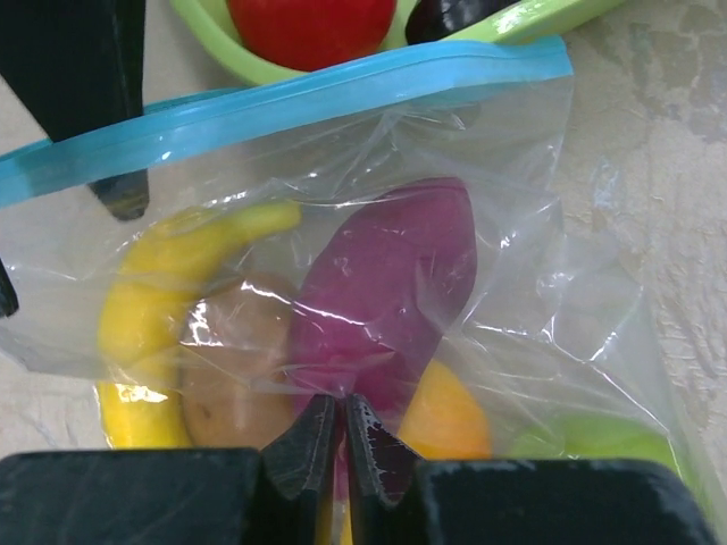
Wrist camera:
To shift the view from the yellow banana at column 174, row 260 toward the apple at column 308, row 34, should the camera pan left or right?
right

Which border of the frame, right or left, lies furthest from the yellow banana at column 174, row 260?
right

